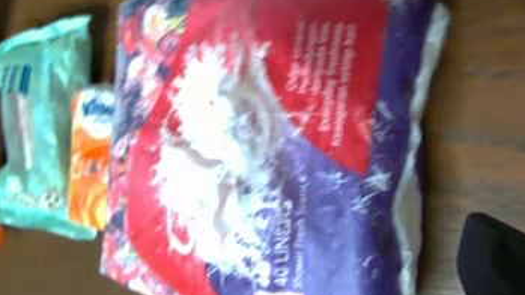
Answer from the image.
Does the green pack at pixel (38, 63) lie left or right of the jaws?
left
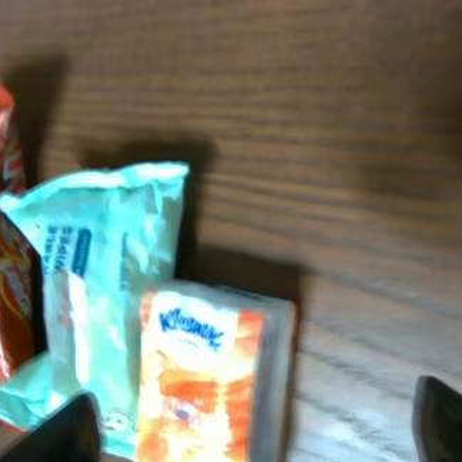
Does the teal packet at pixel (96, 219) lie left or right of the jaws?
left
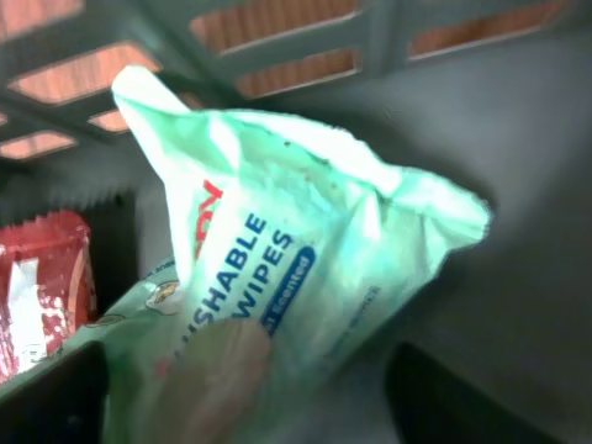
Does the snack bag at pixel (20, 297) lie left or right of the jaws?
left
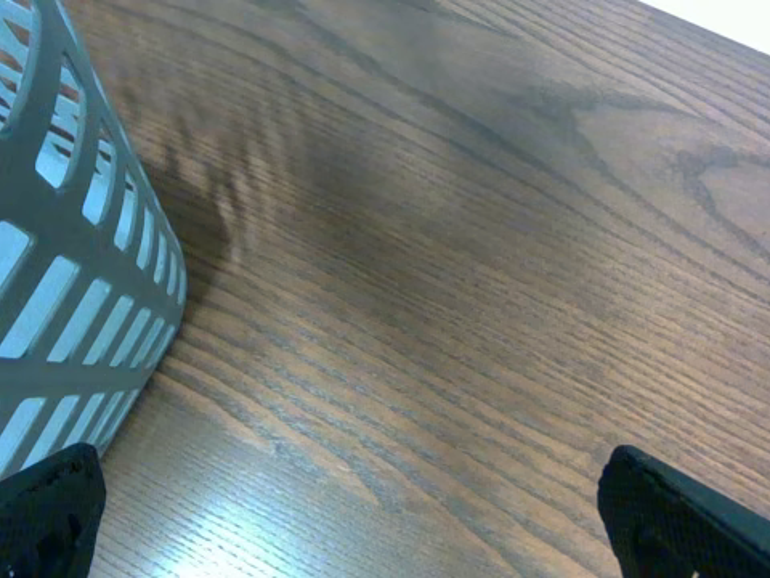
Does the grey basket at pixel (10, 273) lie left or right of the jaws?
left
